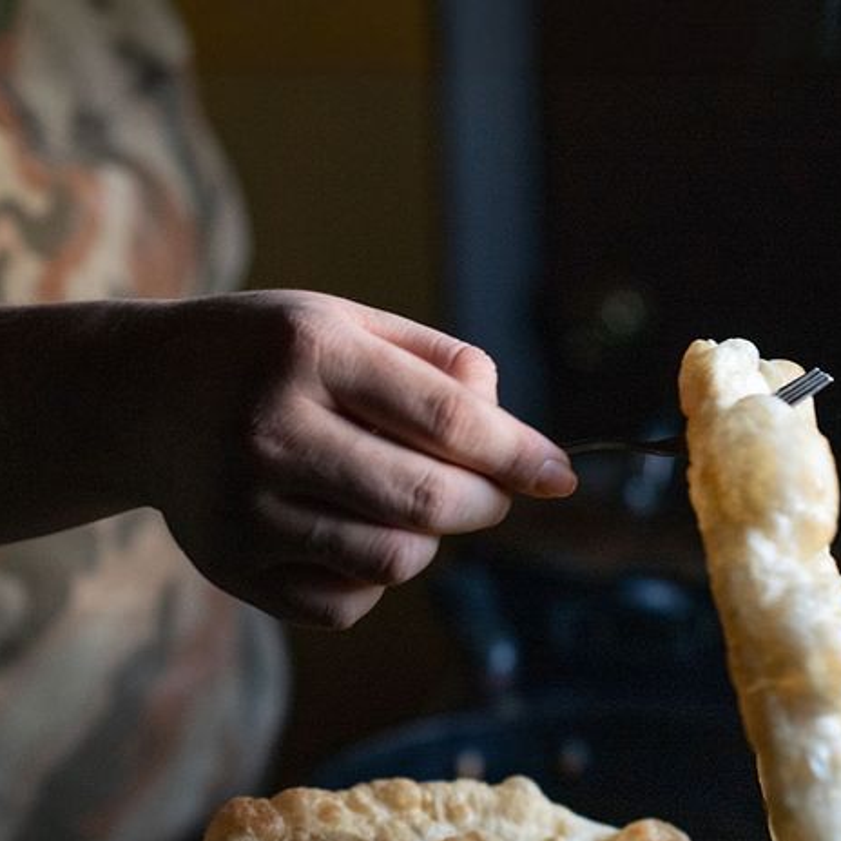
The estimated distance from the golden fried bread near 798,686 to the metal fork near 676,443 is 140 mm.
